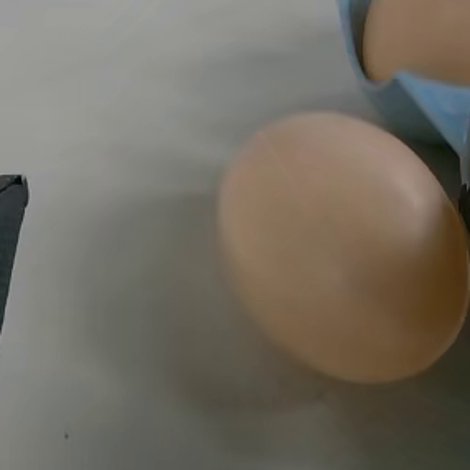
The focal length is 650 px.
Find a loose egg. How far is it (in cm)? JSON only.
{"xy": [343, 246], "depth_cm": 9.4}
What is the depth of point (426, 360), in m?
0.10
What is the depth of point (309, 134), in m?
0.11
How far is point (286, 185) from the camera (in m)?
0.10
